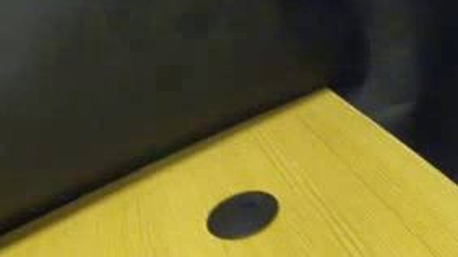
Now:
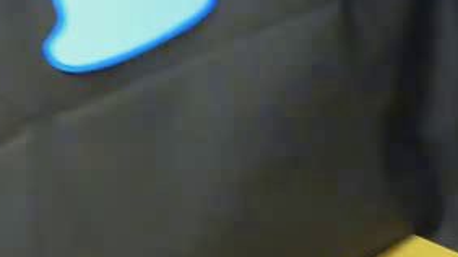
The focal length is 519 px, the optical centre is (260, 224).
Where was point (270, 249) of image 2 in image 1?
[122, 92]
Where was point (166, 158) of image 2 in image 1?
out of view
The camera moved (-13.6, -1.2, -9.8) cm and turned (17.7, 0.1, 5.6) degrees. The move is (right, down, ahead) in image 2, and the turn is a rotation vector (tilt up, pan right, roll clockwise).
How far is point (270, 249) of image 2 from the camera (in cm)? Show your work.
Match in image 1: (122, 92)
Lens distortion: too large to triangulate
Depth ≈ 54.1 cm
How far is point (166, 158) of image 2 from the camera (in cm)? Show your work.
Match in image 1: out of view, so can't triangulate
Depth ≈ 46.7 cm
